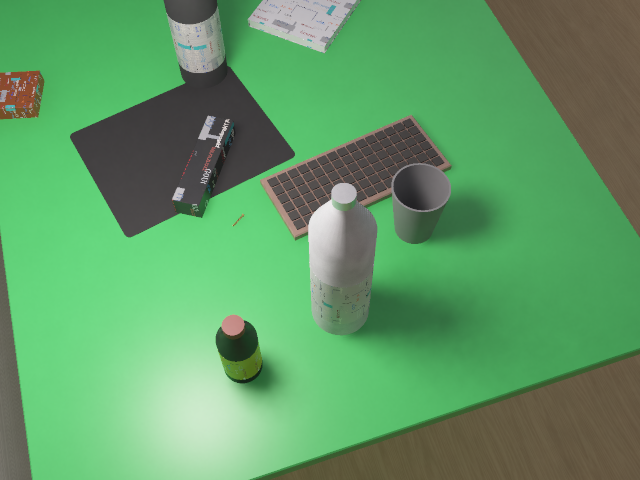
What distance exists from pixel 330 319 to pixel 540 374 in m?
0.317

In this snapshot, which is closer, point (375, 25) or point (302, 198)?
point (302, 198)

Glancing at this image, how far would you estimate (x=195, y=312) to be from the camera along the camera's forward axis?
1.145 meters

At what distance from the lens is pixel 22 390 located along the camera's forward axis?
108.2 cm

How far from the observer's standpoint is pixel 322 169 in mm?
1267

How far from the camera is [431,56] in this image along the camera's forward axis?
1.421 meters

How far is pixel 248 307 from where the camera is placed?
1.148m

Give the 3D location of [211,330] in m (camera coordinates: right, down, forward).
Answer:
(-0.164, 0.137, 1.129)

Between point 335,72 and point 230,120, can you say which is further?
point 335,72

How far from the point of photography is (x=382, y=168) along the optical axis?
4.144 feet

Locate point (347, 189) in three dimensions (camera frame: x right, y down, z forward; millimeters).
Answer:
(33, -60, 882)

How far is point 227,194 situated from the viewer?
125.9 centimetres

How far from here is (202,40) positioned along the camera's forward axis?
128.5 cm

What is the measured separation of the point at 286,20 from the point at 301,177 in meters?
0.378

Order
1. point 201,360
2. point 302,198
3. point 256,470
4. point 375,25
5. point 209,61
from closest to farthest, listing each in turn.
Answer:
point 256,470, point 201,360, point 302,198, point 209,61, point 375,25

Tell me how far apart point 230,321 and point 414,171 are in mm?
382

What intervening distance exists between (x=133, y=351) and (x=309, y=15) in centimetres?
74.2
